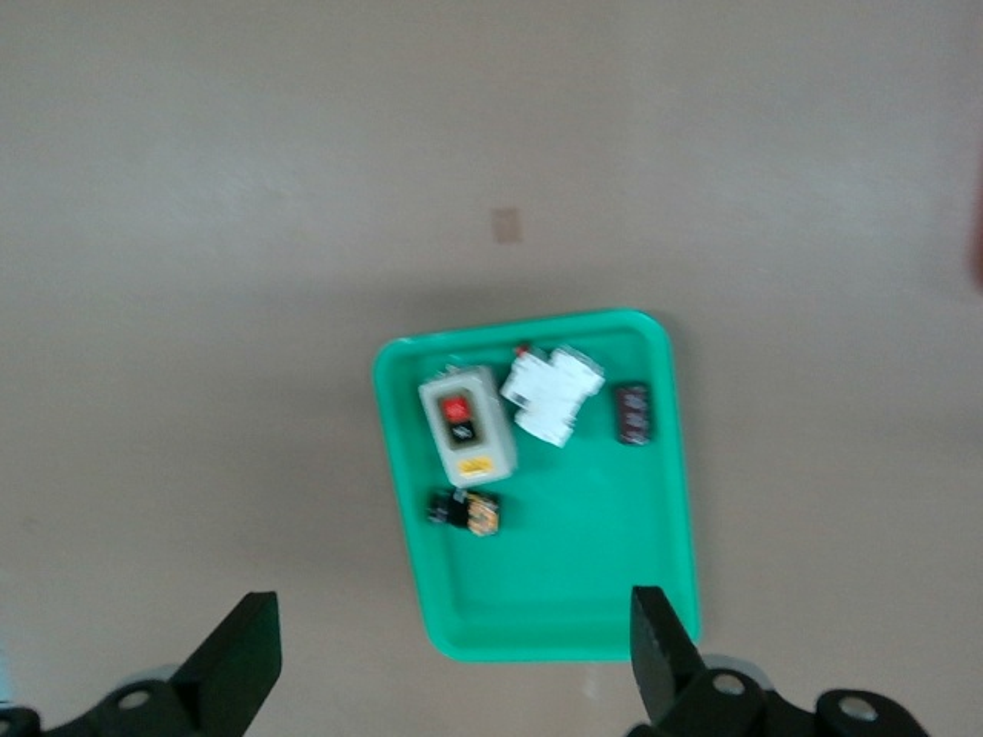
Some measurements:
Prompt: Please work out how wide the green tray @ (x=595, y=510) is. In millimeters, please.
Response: 262 millimeters

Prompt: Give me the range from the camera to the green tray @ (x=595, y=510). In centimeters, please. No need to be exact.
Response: 56 centimeters

